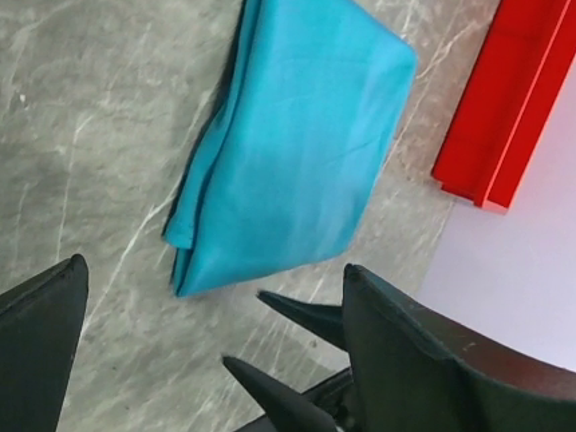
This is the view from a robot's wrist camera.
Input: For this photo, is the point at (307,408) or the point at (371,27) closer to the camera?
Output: the point at (307,408)
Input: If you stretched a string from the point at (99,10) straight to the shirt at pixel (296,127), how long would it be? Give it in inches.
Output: 6.1 inches
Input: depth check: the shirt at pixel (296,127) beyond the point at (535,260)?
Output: nope
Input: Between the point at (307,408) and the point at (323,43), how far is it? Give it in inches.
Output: 8.7 inches
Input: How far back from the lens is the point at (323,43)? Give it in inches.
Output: 13.1 inches
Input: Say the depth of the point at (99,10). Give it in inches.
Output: 8.3 inches
